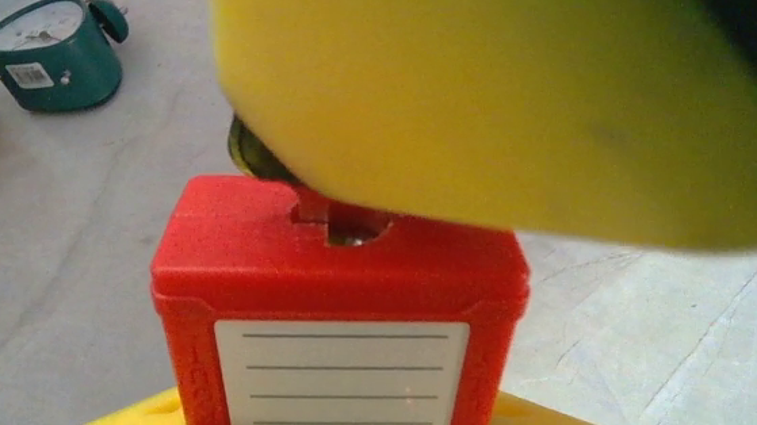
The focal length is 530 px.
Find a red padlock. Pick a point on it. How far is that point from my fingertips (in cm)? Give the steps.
Where the fingertips would meet: pixel (336, 416), depth ≈ 9.3 cm
Red padlock: pixel (337, 334), depth ≈ 5.5 cm
Forward = object depth − fingertip depth = 5.5 − 9.3 = -3.8 cm
Right of the fingertips ≈ 0.0 cm
Down from the fingertips ≈ -2.3 cm
Distance = √(forward² + right² + down²) = √((-3.8)² + 0.0² + (-2.3)²) = 4.4 cm
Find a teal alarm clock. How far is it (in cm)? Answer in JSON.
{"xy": [49, 52], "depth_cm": 36.5}
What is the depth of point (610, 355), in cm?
24.4
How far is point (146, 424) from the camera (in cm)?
7.5
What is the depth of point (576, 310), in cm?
25.8
